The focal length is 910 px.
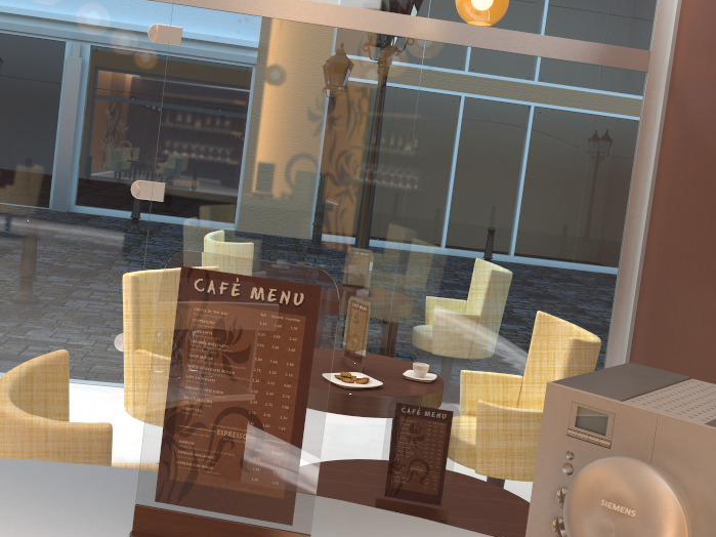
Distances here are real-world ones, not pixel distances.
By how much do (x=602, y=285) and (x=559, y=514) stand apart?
17.6 ft

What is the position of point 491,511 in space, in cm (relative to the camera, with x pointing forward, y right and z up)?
(274, 40, -72)

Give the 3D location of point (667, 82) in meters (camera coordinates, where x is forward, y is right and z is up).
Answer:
(6.00, 2.08, 1.25)

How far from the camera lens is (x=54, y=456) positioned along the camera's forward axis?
207 centimetres

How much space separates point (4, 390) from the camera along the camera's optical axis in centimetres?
232

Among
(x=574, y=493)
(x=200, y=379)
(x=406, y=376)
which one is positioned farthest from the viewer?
(x=406, y=376)

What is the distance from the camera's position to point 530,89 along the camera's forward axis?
6.00m

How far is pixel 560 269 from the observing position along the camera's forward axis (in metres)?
6.19

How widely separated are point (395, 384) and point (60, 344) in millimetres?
2741

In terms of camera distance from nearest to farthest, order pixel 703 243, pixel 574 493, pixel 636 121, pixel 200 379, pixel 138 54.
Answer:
pixel 574 493, pixel 200 379, pixel 703 243, pixel 138 54, pixel 636 121

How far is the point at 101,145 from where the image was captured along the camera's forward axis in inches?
228

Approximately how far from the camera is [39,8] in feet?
18.5

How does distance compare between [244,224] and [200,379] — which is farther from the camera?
[244,224]

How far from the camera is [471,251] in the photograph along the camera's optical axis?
6111mm

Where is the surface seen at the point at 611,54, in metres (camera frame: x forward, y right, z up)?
(6.02, 1.70, 1.44)

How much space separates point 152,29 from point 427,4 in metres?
1.78

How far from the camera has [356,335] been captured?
434 cm

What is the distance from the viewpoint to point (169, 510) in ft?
4.35

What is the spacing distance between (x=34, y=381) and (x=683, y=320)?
4.12m

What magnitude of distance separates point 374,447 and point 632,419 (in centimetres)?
451

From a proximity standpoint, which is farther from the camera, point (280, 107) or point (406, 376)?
point (280, 107)

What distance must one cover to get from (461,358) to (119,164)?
260cm

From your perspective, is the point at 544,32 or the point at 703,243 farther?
the point at 544,32
